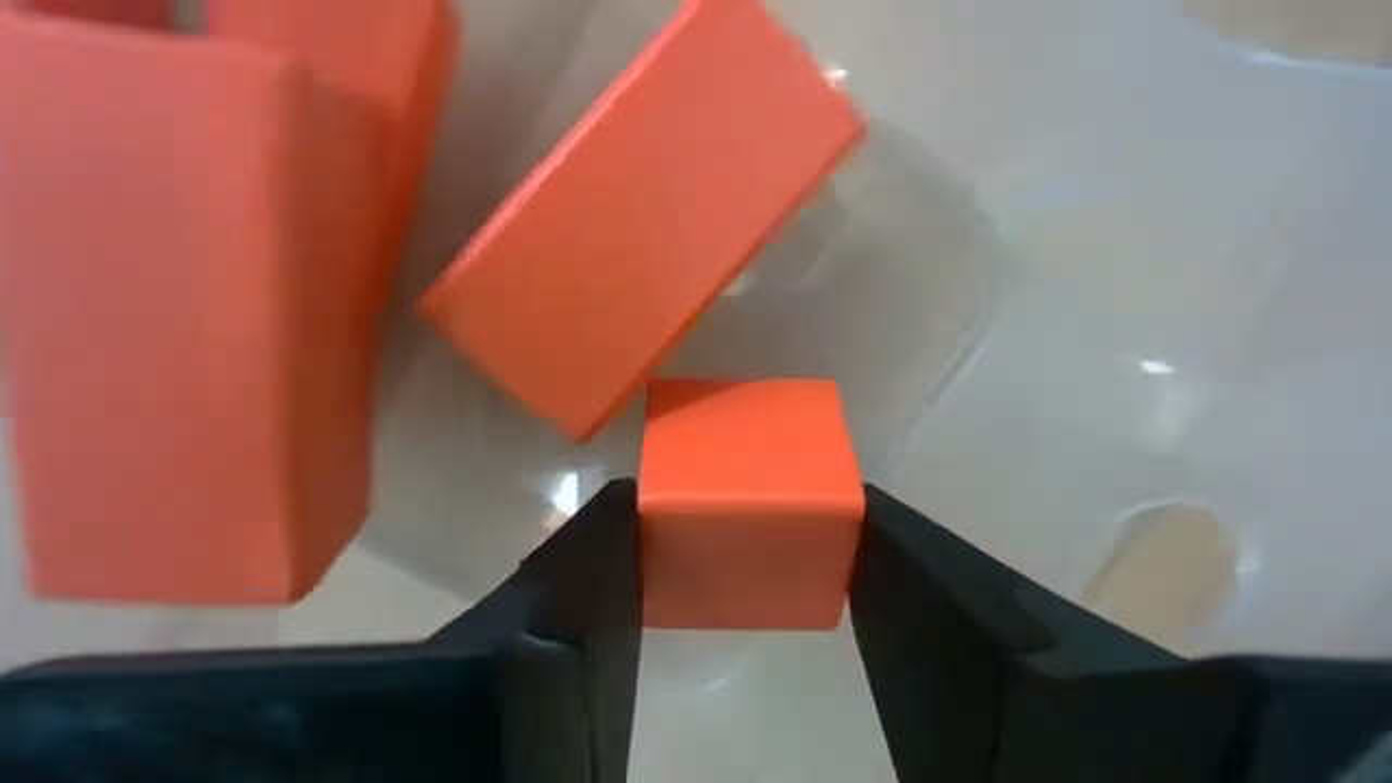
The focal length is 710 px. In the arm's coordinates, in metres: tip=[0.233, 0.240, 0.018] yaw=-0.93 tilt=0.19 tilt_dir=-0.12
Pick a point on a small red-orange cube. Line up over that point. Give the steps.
Small red-orange cube: pixel (747, 490)
Going straight down, the gripper lands at: (765, 520)
Error right in the image ≈ -0.006 m
Error up in the image ≈ 0.011 m
Image right, in the arm's axes = (cos(yaw), sin(yaw)) = (cos(-0.93), sin(-0.93)) = (0.598, -0.802)
Image up, in the arm's axes = (-sin(yaw), cos(yaw)) = (0.802, 0.598)
Move = error right × image right + error up × image up = -0.006 × (0.598, -0.802) + 0.011 × (0.802, 0.598) = (0.005, 0.011) m
New position = tip + move = (0.233, 0.240) + (0.005, 0.011) = (0.238, 0.251) m
Distance to move = √(0.005² + 0.011²) = 0.012 m
Already lined up (within 0.02 m)? 0.012 < 0.02, so yes
